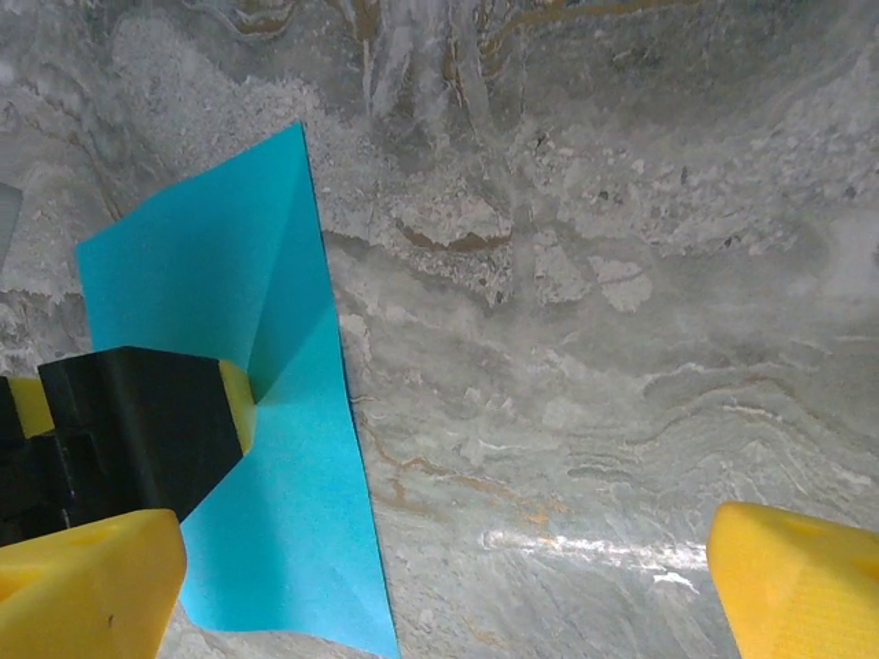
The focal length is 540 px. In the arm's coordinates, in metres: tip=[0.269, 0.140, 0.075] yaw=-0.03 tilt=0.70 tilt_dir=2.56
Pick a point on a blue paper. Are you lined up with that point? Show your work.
Blue paper: pixel (214, 271)
Going straight down, the gripper lands at: (581, 442)
Gap right in the image: about -0.159 m
Gap up in the image: about 0.048 m
Image right, in the arm's axes = (cos(yaw), sin(yaw)) = (cos(-0.03), sin(-0.03)) = (1.000, -0.030)
Image up, in the arm's axes = (-sin(yaw), cos(yaw)) = (0.030, 1.000)
Move = gap right * image right + gap up * image up = -0.159 * (1.000, -0.030) + 0.048 * (0.030, 1.000) = (-0.158, 0.053) m
Target = tip + move = (0.269, 0.140) + (-0.158, 0.053) = (0.111, 0.193) m
Distance to move = sqrt((-0.158)^2 + 0.053^2) = 0.167 m
Lined up (within 0.02 m)? 0.167 >= 0.02, so no
